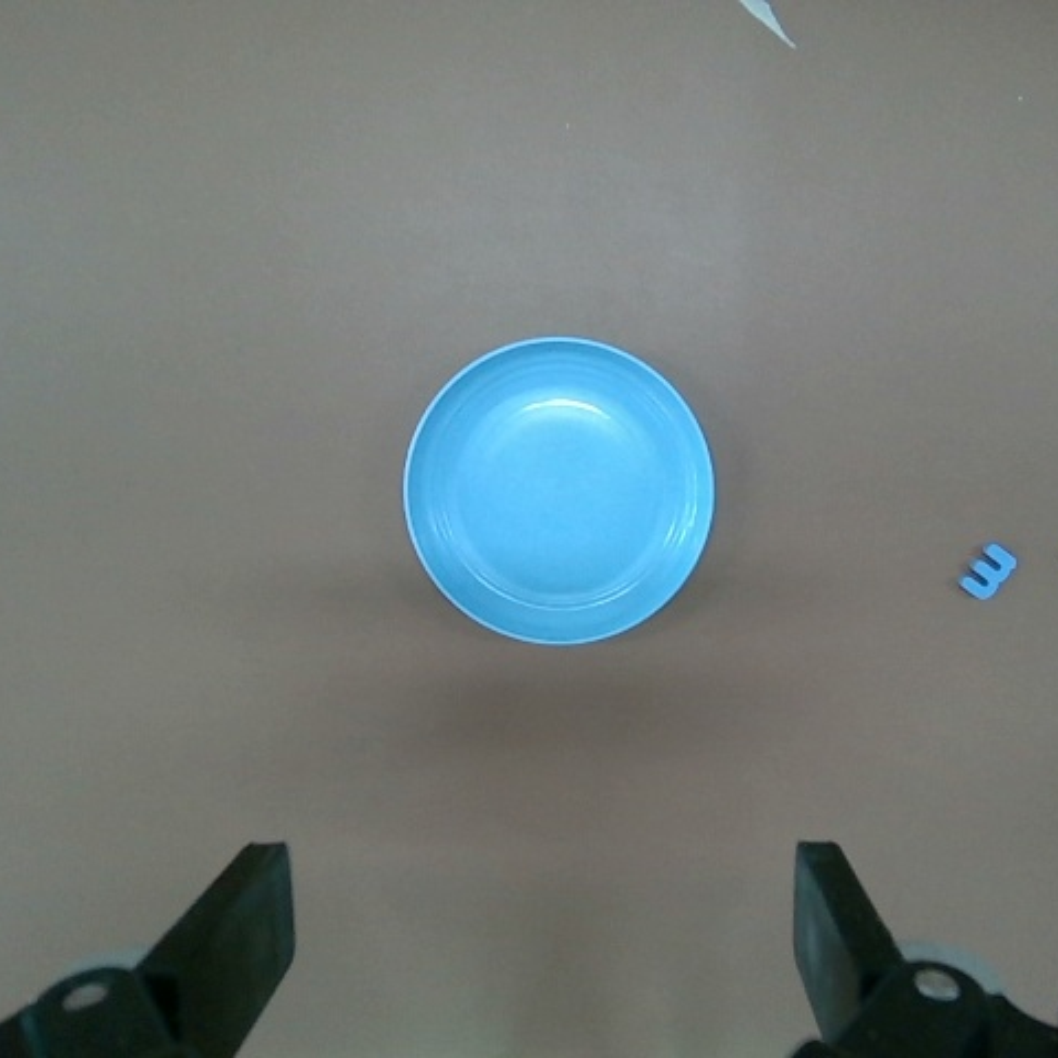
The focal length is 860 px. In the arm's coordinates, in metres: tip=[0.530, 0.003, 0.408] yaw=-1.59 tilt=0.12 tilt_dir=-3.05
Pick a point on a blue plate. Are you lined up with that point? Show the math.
Blue plate: pixel (560, 483)
Going straight down, the gripper lands at: (575, 506)
Offset right in the image ≈ -0.009 m
Offset up in the image ≈ 0.015 m
Image right, in the arm's axes = (cos(yaw), sin(yaw)) = (cos(-1.59), sin(-1.59)) = (-0.019, -1.000)
Image up, in the arm's axes = (-sin(yaw), cos(yaw)) = (1.000, -0.019)
Move = offset right × image right + offset up × image up = -0.009 × (-0.019, -1.000) + 0.015 × (1.000, -0.019) = (0.015, 0.009) m
Goal = tip + move = (0.530, 0.003) + (0.015, 0.009) = (0.545, 0.012) m
Distance to move = √(0.015² + 0.009²) = 0.017 m
Lined up (within 0.02 m)? 0.017 < 0.02, so yes
